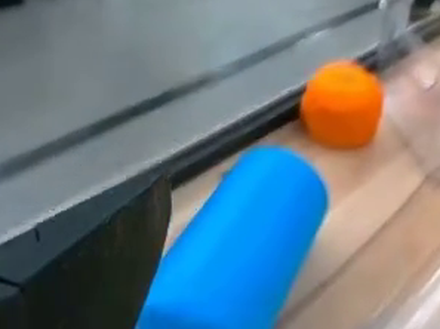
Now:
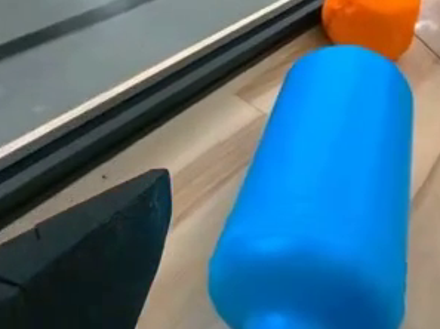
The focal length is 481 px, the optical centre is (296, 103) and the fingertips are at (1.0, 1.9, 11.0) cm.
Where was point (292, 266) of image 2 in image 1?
[183, 324]
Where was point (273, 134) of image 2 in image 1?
[198, 223]
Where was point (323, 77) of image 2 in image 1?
[246, 178]
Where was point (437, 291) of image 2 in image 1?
out of view
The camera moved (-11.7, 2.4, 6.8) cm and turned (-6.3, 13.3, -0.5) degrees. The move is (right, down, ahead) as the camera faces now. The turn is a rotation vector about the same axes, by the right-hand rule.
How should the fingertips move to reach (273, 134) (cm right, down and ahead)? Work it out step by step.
Match in image 1: (198, 223)
Lens distortion: small
Corrected for the turn = (198, 223) rotated by (6.3, -13.3, 0.5) degrees = (76, 174)
Shift in x = 76 - 273 = -197 px
Pixels from centre = 76 - 296 = -220 px
Depth = (focal length * move right - pixels from centre * move ahead) / shift = (481 * (-11.7) - (-220) * 6.8) / (-197) = (-5627.7 - (-1496)) / (-197) = -4131.7 / (-197) = 21.0 cm
Right of the camera = (x - centre x) * depth / focal length = (273 - 296) * 21.0 / 481 = -1.0 cm
Down from the camera = (y - centre y) * depth / focal length = (134 - 103) * 21.0 / 481 = 1.4 cm
Offset = (right, down, depth) - fingertips = (-1.0, 1.4, 21.0) - (1.0, 1.9, 11.0) = (-2.0, -0.5, 10.0) cm
Between the fingers? no
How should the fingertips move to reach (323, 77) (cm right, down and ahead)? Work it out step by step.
Match in image 1: (246, 178)
Lens distortion: small
Corrected for the turn = (246, 178) rotated by (6.3, -13.3, 0.5) degrees = (129, 126)
Shift in x = 129 - 323 = -194 px
Pixels from centre = 129 - 296 = -167 px
Depth = (focal length * move right - pixels from centre * move ahead) / shift = (481 * (-11.7) - (-167) * 6.8) / (-194) = (-5627.7 - (-1135.6)) / (-194) = -4492.1 / (-194) = 23.2 cm
Right of the camera = (x - centre x) * depth / focal length = (323 - 296) * 23.2 / 481 = 1.3 cm
Down from the camera = (y - centre y) * depth / focal length = (77 - 103) * 23.2 / 481 = -1.3 cm
Offset = (right, down, depth) - fingertips = (1.3, -1.3, 23.2) - (1.0, 1.9, 11.0) = (0.3, -3.2, 12.2) cm
Between the fingers? no
